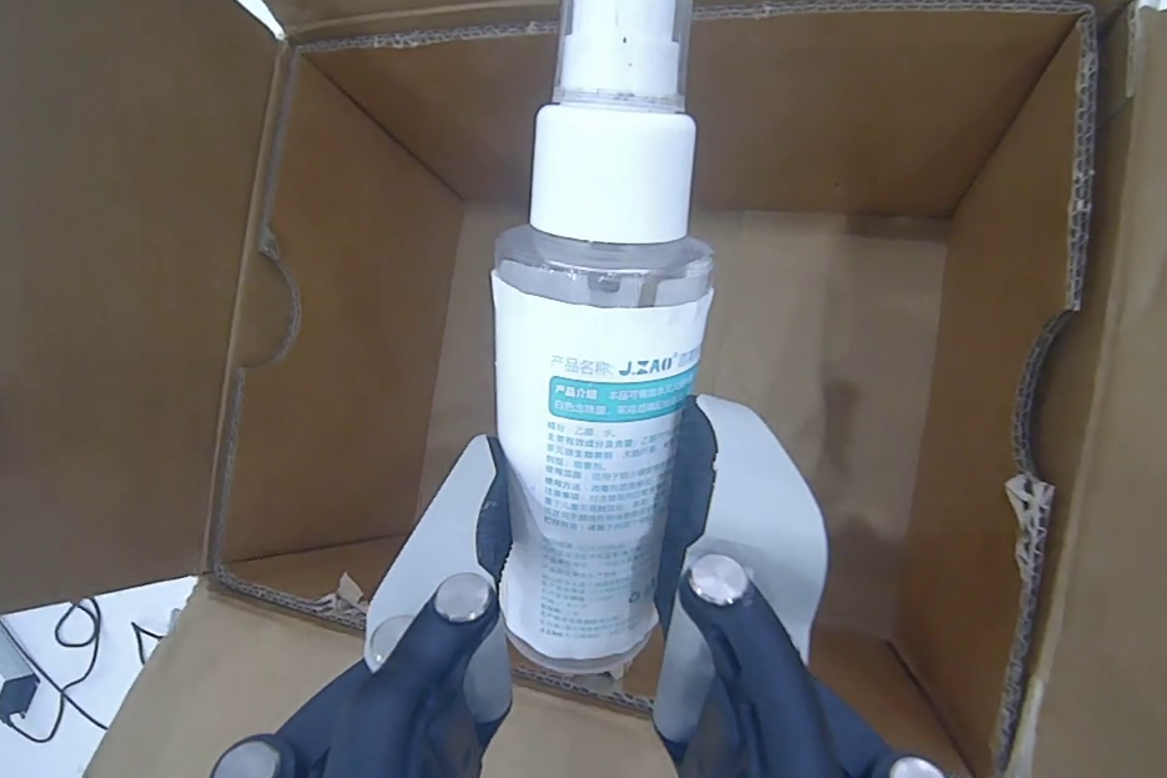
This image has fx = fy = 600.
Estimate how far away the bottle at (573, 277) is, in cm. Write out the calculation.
Actual size ≈ 3.8 cm
Endpoints: (493, 277), (712, 277)
Size in pixels = 712 − 493 = 219 px
Distance = focal length × actual size ÷ size in pixels = 600 × 3.8 ÷ 219 = 10.4 cm
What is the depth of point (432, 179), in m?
0.349
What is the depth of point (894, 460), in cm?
31.3
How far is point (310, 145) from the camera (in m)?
0.259
